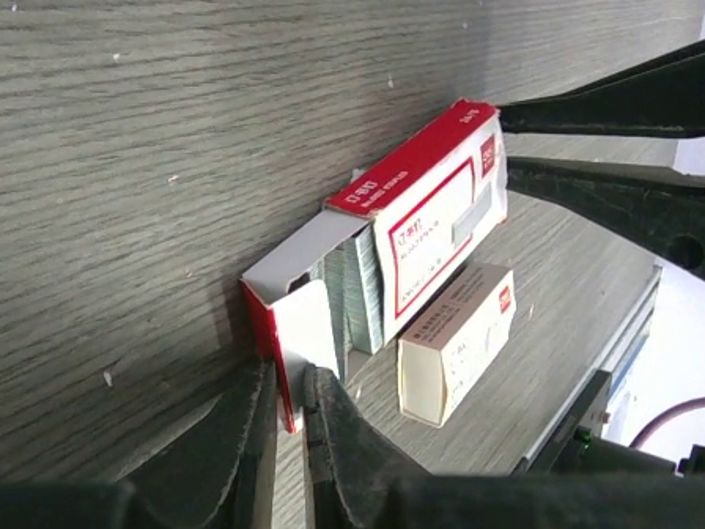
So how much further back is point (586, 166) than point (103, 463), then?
81 mm.

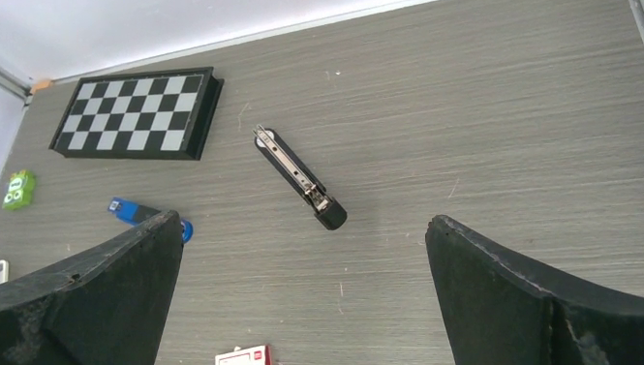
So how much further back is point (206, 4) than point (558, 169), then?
216 mm.

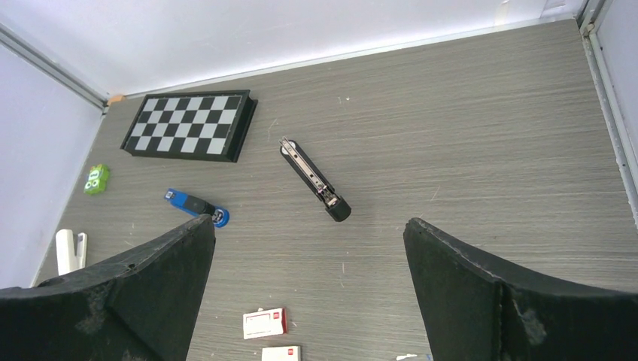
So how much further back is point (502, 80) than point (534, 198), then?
91 mm.

